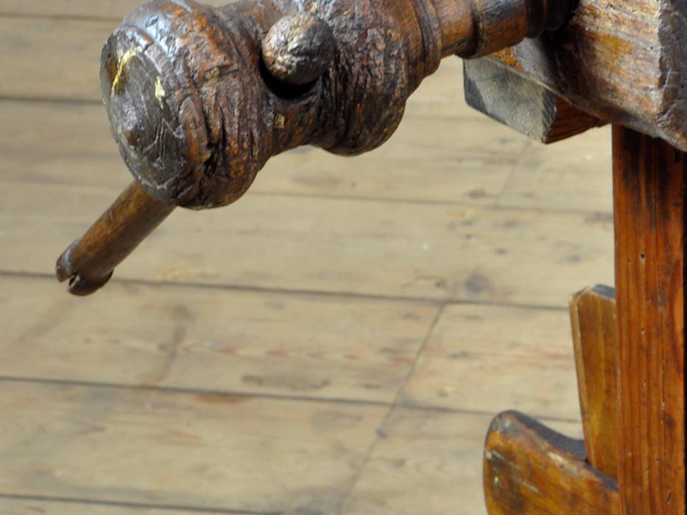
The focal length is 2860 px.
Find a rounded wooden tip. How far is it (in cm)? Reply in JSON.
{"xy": [297, 48], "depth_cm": 140.8}
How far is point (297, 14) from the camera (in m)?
1.424
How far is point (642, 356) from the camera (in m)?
1.938
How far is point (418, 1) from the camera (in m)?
1.467
